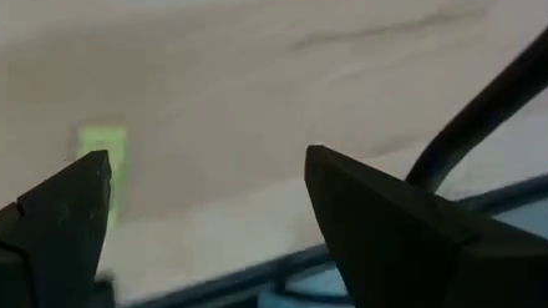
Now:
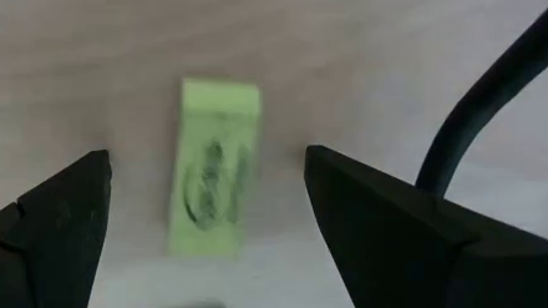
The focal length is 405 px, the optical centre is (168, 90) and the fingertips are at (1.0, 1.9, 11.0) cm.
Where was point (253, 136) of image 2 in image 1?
[122, 158]
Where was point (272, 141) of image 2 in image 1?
[135, 160]
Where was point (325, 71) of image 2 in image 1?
[161, 119]
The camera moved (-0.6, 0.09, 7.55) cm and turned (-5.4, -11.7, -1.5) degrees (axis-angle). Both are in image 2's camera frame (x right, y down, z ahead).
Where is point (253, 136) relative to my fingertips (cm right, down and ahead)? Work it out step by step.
In image 1: (122, 158)
Lens distortion: small
Corrected for the turn = (122, 158) rotated by (5.4, 11.7, 1.5) degrees = (204, 119)
Disparity in x = 204 − 253 = -49 px
Pixels from centre = 204 − 168 = 36 px
Depth = (focal length × move right − pixels from centre × move ahead) ÷ disparity = (405 × (-0.6) − 36 × 7.55) ÷ (-49) = (-243 − 271.8) ÷ (-49) = -514.8 ÷ (-49) = 10.5 cm
Right of the camera = (x − centre x) × depth ÷ focal length = (253 − 168) × 10.5 ÷ 405 = 2.2 cm
Down from the camera = (y − centre y) × depth ÷ focal length = (136 − 90) × 10.5 ÷ 405 = 1.2 cm
Offset = (right, down, depth) − fingertips = (2.2, 1.2, 10.5) − (1.0, 1.9, 11.0) = (1.2, -0.7, -0.5) cm
Would closing now pinch that exact spot? yes
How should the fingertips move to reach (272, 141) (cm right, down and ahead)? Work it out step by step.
In image 1: (135, 160)
Lens distortion: small
Corrected for the turn = (135, 160) rotated by (5.4, 11.7, 1.5) degrees = (217, 121)
Disparity in x = 217 − 272 = -55 px
Pixels from centre = 217 − 168 = 49 px
Depth = (focal length × move right − pixels from centre × move ahead) ÷ disparity = (405 × (-0.6) − 49 × 7.55) ÷ (-55) = (-243 − 369.95) ÷ (-55) = -612.95 ÷ (-55) = 11.1 cm
Right of the camera = (x − centre x) × depth ÷ focal length = (272 − 168) × 11.1 ÷ 405 = 2.9 cm
Down from the camera = (y − centre y) × depth ÷ focal length = (141 − 90) × 11.1 ÷ 405 = 1.4 cm
Offset = (right, down, depth) − fingertips = (2.9, 1.4, 11.1) − (1.0, 1.9, 11.0) = (1.9, -0.5, 0.1) cm
Would closing now pinch that exact spot? yes
